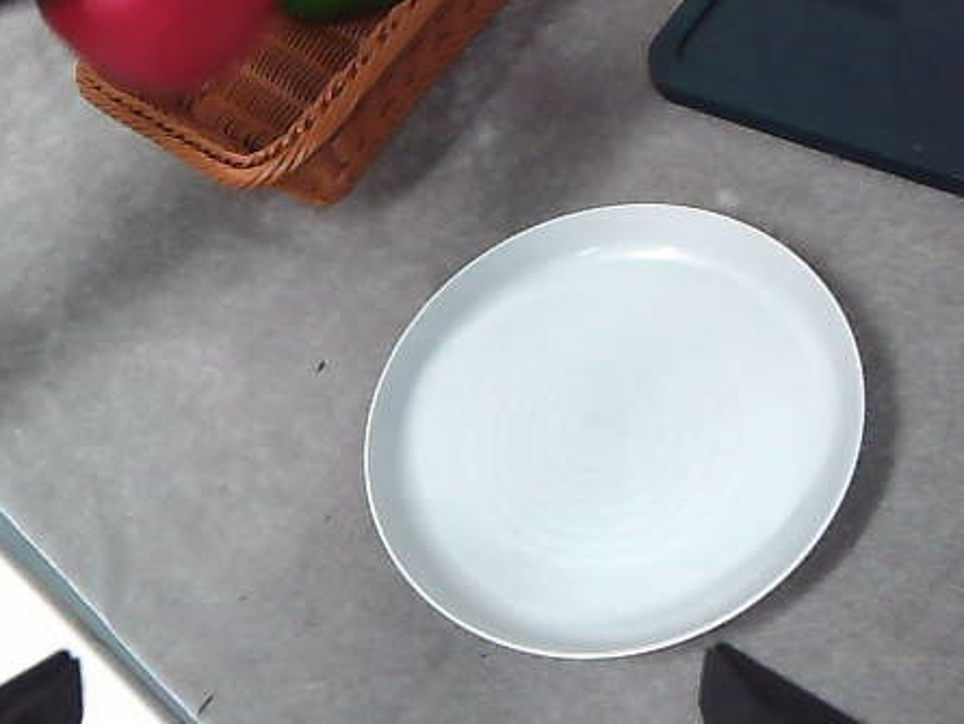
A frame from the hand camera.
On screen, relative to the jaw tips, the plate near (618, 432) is higher.
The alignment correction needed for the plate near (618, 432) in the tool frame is 0.09 m right and 0.06 m down.
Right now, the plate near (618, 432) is 0.27 m from the gripper tips.
